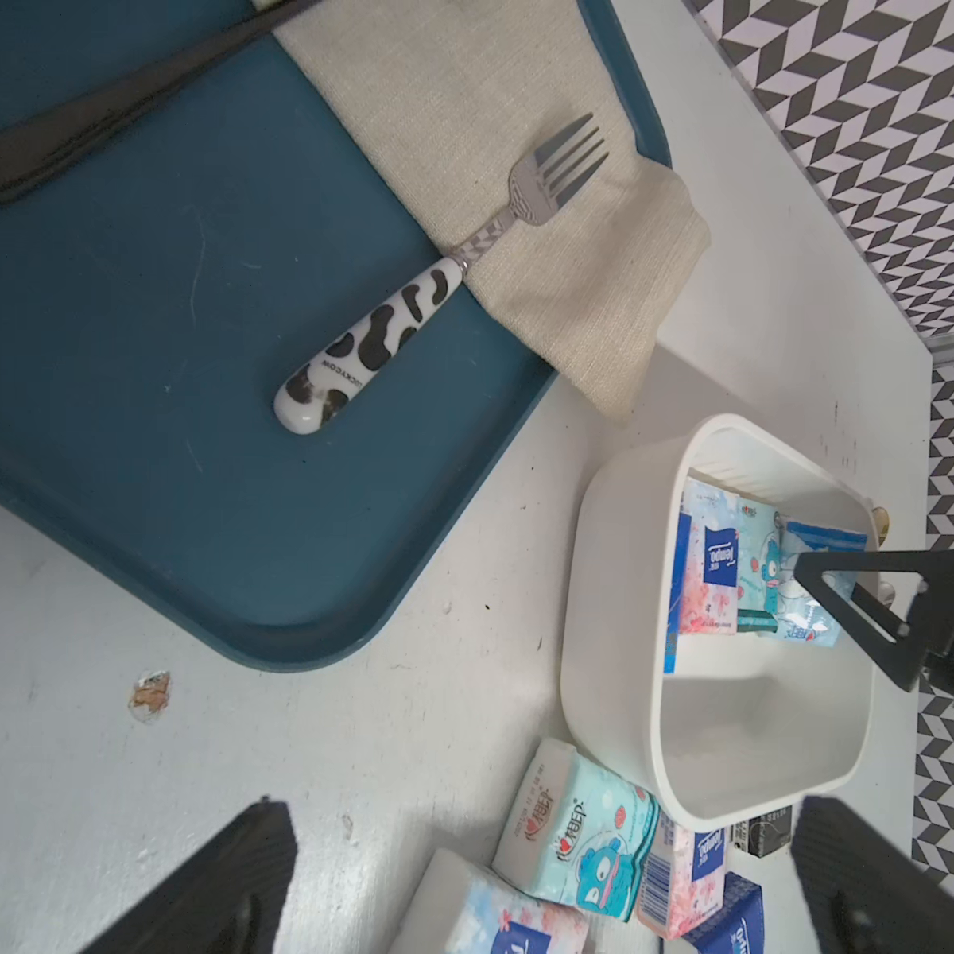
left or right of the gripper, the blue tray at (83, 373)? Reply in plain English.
Left, that's it.
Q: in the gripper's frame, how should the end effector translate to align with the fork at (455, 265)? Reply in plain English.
0.020 metres left and 0.072 metres up, then it's aligned.
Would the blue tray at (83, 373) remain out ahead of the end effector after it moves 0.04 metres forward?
Yes.
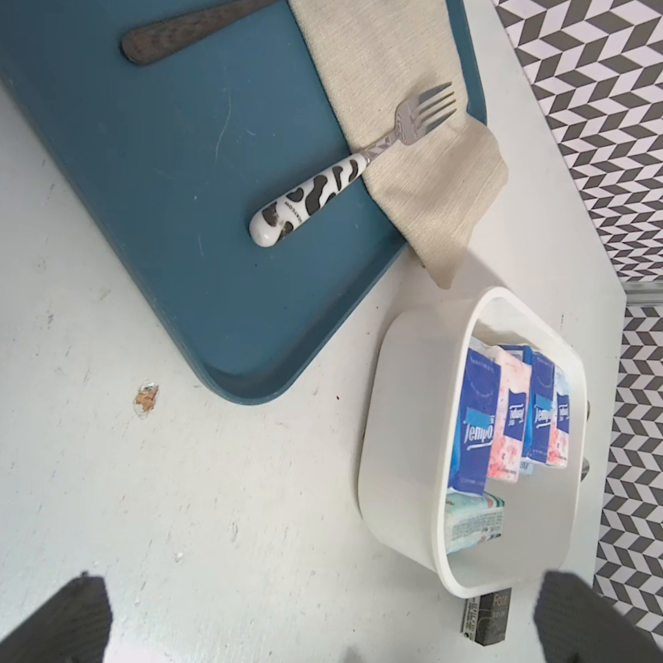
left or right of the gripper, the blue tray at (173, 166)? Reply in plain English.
Left, that's it.
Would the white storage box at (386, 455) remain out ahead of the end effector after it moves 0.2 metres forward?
No.
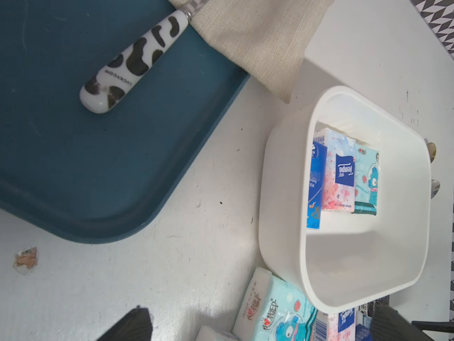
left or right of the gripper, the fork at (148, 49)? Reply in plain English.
Left, that's it.
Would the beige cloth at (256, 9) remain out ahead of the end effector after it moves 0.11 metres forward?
Yes.
